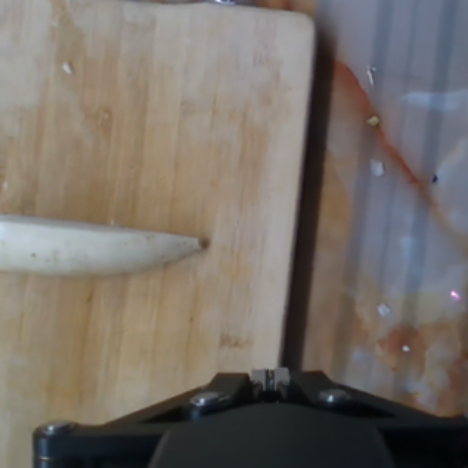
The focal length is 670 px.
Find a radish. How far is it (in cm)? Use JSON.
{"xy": [80, 245], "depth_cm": 38.1}
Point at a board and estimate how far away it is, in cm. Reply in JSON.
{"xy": [102, 99], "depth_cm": 40.8}
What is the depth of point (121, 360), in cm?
41.1
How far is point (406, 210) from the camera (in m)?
0.428
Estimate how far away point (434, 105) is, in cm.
42.7
